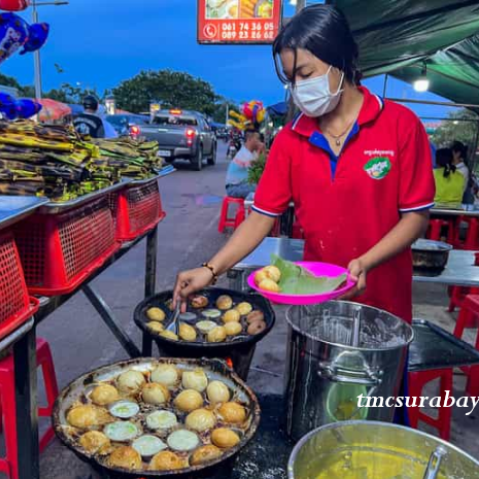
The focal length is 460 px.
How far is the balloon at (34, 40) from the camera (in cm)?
391.6
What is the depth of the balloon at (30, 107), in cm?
339.0
